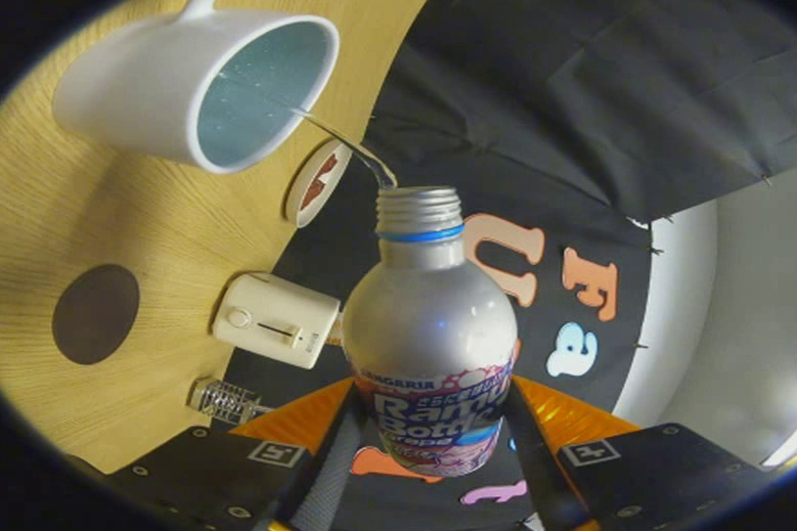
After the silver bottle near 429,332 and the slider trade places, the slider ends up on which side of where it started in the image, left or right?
Right
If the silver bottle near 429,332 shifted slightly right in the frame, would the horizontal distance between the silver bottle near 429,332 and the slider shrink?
No
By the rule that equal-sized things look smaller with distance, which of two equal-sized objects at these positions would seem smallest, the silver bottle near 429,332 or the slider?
The slider
